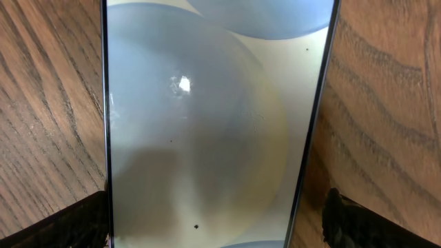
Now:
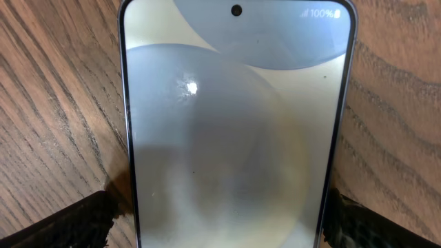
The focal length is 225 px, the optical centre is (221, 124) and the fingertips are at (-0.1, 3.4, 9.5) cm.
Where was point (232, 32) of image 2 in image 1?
out of view
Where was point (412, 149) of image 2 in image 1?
[388, 132]
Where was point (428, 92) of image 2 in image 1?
[406, 76]
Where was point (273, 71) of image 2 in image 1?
[258, 41]
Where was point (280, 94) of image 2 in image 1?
[263, 66]
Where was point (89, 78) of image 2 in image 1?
[68, 37]
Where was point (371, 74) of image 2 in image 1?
[352, 54]
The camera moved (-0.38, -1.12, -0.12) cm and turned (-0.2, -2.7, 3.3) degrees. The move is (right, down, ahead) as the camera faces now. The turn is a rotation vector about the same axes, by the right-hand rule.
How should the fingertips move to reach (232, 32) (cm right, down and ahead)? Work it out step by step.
In image 1: out of view, so can't triangulate
Depth ≈ 7.6 cm
Right of the camera = (x - centre x) · depth / focal length = (232 - 221) · 7.6 / 225 = 0.4 cm
Down from the camera = (y - centre y) · depth / focal length = (32 - 124) · 7.6 / 225 = -3.1 cm
Offset = (right, down, depth) - fingertips = (0.4, -3.1, 7.6) - (-0.1, 3.4, 9.5) = (0.5, -6.5, -1.9) cm
Between the fingers? no
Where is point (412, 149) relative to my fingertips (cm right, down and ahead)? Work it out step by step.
In image 1: (388, 132)
Lens distortion: small
Without the rotation = (388, 132) rotated by (0.2, 2.7, -3.3) degrees = (405, 121)
Parallax in y = 121 - 149 = -28 px
Pixels from centre = 121 - 124 = -3 px
Depth = (focal length · move down - pixels from centre · move ahead) / parallax = (225 · (-1.12) - (-3) · (-0.12)) / (-28) = (-252 - 0.36) / (-28) = -252.36 / (-28) = 9.0 cm
Right of the camera ≈ 7.8 cm
Down from the camera ≈ 1.0 cm
Offset = (right, down, depth) - fingertips = (7.8, 1.0, 9.0) - (-0.1, 3.4, 9.5) = (7.9, -2.4, -0.5) cm
Between the fingers? no
